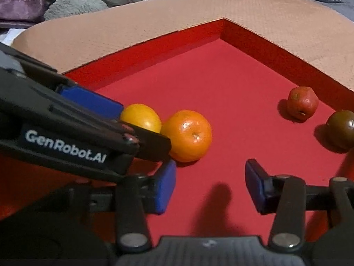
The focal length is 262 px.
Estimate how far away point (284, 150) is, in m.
0.228
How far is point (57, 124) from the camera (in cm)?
7.8
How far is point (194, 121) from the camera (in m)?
0.190
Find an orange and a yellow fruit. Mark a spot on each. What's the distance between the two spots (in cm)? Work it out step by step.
Orange: at (187, 135), depth ≈ 18.4 cm
Yellow fruit: at (140, 117), depth ≈ 19.1 cm
Difference in the image plane ≈ 3.8 cm
Depth difference = 19.1 − 18.4 = 0.7 cm
Straight-line distance = √(difference in the image plane² + depth difference²) = √(3.8² + 0.7²) = 3.9 cm
